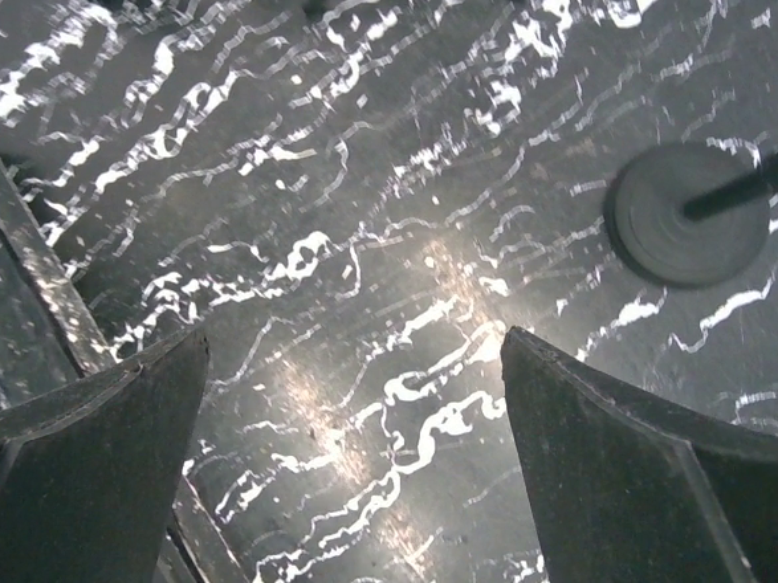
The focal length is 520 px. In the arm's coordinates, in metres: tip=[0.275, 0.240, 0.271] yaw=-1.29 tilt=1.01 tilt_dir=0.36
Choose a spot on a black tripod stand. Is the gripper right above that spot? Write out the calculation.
Black tripod stand: pixel (317, 5)
Going straight down, the gripper lands at: (396, 343)
Offset right in the picture ~ -0.065 m
Offset up in the picture ~ 0.284 m
Picture right, in the arm's axes = (cos(yaw), sin(yaw)) = (cos(-1.29), sin(-1.29)) = (0.277, -0.961)
Picture up, in the arm's axes = (-sin(yaw), cos(yaw)) = (0.961, 0.277)
Move = offset right * picture right + offset up * picture up = -0.065 * (0.277, -0.961) + 0.284 * (0.961, 0.277) = (0.255, 0.141) m
Target = tip + move = (0.275, 0.240) + (0.255, 0.141) = (0.530, 0.381) m
Distance to move = sqrt(0.255**2 + 0.141**2) = 0.291 m
Lined up (within 0.02 m)? 0.291 >= 0.02, so no
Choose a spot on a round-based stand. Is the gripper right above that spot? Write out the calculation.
Round-based stand: pixel (676, 251)
Going straight down, the gripper lands at: (396, 343)
Offset right in the picture ~ 0.201 m
Offset up in the picture ~ 0.066 m
Picture right, in the arm's axes = (cos(yaw), sin(yaw)) = (cos(-1.29), sin(-1.29)) = (0.277, -0.961)
Picture up, in the arm's axes = (-sin(yaw), cos(yaw)) = (0.961, 0.277)
Move = offset right * picture right + offset up * picture up = 0.201 * (0.277, -0.961) + 0.066 * (0.961, 0.277) = (0.119, -0.175) m
Target = tip + move = (0.275, 0.240) + (0.119, -0.175) = (0.394, 0.065) m
Distance to move = sqrt(0.119**2 + (-0.175)**2) = 0.212 m
Lined up (within 0.02 m)? 0.212 >= 0.02, so no
